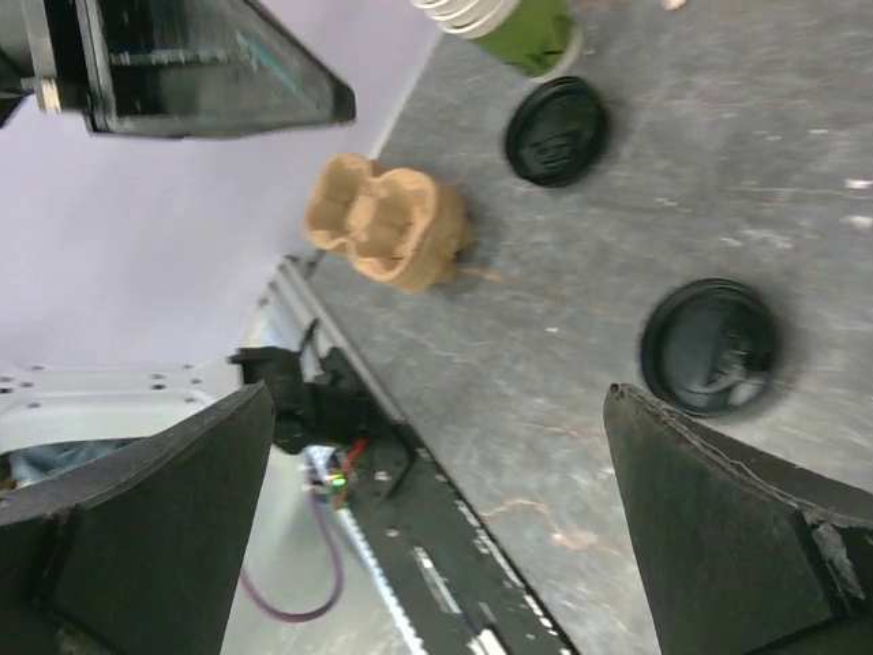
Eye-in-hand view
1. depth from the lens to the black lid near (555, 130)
49.9 cm
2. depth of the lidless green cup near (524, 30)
49.1 cm
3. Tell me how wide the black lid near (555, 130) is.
9.0 cm
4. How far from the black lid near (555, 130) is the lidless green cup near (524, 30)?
8.6 cm
